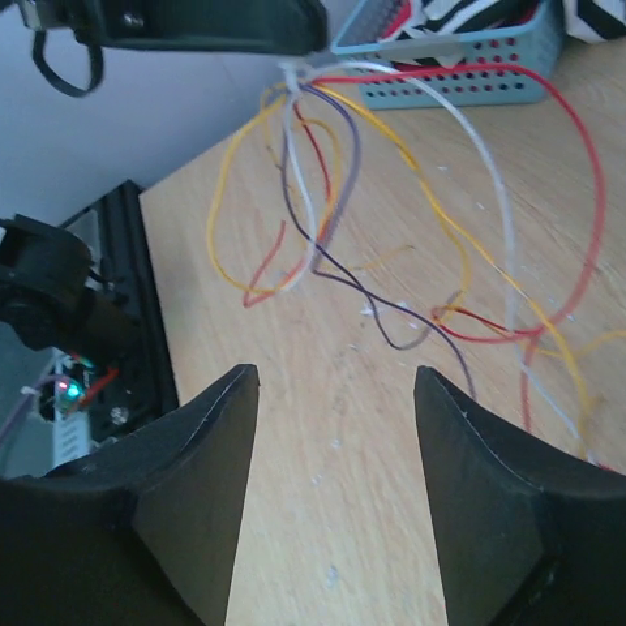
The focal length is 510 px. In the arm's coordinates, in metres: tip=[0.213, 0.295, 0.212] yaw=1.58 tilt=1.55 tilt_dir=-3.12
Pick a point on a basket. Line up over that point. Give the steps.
Basket: at (532, 44)
Going straight down, the gripper lands at: (491, 544)
Offset right in the picture ≈ 0.112 m
Offset up in the picture ≈ 0.362 m
Picture right, in the arm's axes = (cos(yaw), sin(yaw)) = (cos(1.58), sin(1.58)) = (-0.009, 1.000)
Picture up, in the arm's axes = (-sin(yaw), cos(yaw)) = (-1.000, -0.009)
Move = offset right × picture right + offset up × picture up = 0.112 × (-0.009, 1.000) + 0.362 × (-1.000, -0.009) = (-0.363, 0.109) m
Target = tip + move = (0.213, 0.295) + (-0.363, 0.109) = (-0.150, 0.404) m
Length of the move = √((-0.363)² + 0.109²) = 0.379 m
Lined up already (within 0.02 m)? 0.379 ≥ 0.02, so no
